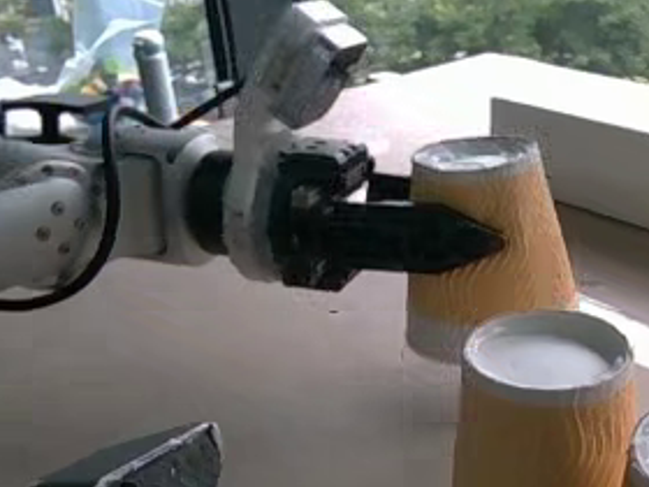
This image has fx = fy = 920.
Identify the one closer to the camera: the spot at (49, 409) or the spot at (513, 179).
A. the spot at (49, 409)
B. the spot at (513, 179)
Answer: B
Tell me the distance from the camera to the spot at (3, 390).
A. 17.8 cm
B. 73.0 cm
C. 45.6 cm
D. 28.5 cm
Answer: C
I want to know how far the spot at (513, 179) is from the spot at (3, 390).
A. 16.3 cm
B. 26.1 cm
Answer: B
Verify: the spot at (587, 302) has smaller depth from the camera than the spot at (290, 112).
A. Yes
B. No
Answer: B
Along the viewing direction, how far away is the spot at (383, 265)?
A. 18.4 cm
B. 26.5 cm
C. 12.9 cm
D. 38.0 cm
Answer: D
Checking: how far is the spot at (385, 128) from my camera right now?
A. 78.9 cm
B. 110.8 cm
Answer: A
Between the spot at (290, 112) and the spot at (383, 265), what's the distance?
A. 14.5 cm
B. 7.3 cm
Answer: B
